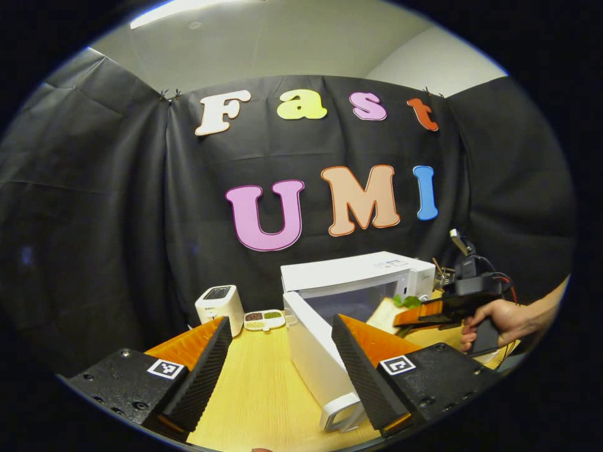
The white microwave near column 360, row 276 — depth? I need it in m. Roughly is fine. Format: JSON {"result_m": 0.47}
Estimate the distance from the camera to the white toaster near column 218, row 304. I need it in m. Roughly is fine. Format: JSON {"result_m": 0.51}
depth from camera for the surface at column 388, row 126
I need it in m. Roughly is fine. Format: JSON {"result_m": 0.83}
